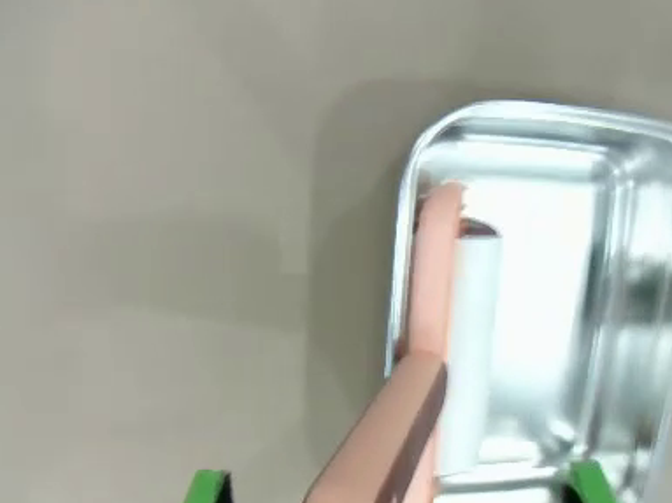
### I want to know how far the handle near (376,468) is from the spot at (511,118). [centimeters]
About 13.3 cm, straight-line.

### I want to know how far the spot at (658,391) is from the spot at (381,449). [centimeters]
About 16.4 cm, straight-line.

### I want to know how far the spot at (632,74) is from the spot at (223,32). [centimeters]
About 18.5 cm, straight-line.

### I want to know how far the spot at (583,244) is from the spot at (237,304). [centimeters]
About 16.0 cm, straight-line.

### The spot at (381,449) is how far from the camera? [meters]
It's roughly 0.146 m from the lens.

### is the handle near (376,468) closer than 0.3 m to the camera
Yes.

